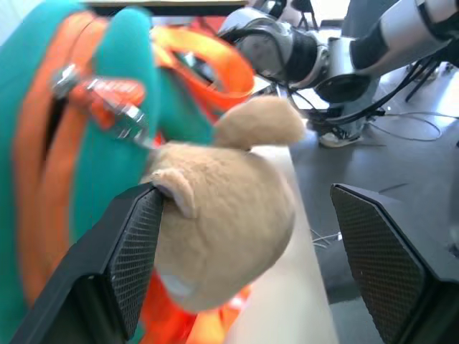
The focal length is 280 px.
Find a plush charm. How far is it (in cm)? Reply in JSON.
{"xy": [228, 213], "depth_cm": 10.4}
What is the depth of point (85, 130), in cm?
10.7
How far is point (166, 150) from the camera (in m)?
0.115
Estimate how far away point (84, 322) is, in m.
0.059
